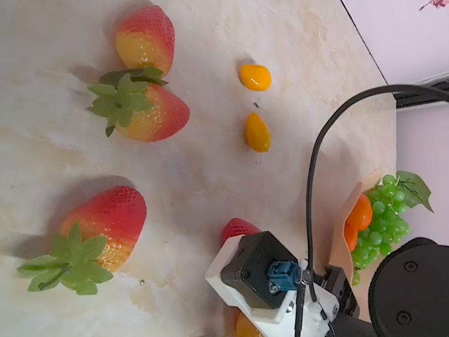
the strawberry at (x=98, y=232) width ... 3.7 cm
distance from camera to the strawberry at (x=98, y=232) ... 19.2 cm
